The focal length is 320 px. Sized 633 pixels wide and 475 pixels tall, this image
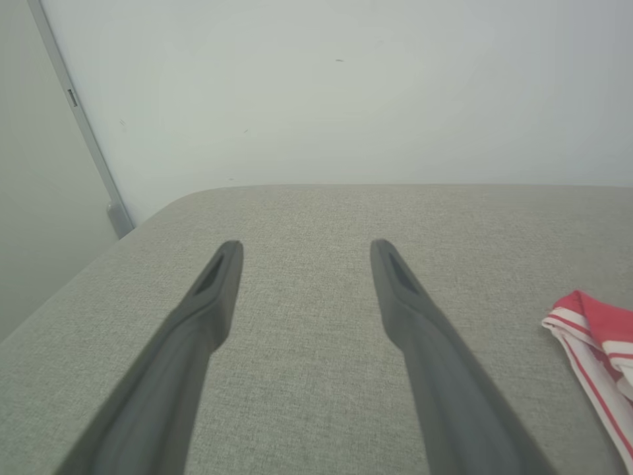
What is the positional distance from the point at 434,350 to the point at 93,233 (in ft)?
3.131

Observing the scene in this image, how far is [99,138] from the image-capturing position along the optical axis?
790 mm

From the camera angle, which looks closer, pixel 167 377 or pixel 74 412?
pixel 167 377

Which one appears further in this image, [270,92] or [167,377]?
[270,92]

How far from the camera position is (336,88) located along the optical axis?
0.603m

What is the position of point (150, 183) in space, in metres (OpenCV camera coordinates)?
(-0.431, -0.141, 0.835)

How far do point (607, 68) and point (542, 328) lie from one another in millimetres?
534

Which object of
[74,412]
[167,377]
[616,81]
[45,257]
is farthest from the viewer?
[45,257]

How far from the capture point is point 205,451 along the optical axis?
0.195 m

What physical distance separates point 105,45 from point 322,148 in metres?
0.509

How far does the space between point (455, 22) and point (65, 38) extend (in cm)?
79.4

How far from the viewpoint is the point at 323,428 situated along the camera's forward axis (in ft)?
0.645

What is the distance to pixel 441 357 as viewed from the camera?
0.066 meters

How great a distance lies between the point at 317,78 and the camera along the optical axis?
0.601 m

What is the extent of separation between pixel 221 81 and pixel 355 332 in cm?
60.1

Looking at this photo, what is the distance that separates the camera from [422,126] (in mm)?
607

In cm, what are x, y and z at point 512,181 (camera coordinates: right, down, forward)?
(38.8, -11.2, 62.4)

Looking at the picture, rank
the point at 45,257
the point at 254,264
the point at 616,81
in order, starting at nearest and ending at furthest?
the point at 254,264 < the point at 616,81 < the point at 45,257

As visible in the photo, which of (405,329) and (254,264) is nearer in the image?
(405,329)

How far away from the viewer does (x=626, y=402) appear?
0.181 metres

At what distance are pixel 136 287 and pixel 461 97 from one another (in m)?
0.589

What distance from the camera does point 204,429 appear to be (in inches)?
8.05

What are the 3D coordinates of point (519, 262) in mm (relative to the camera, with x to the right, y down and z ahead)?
(185, 22, 288)
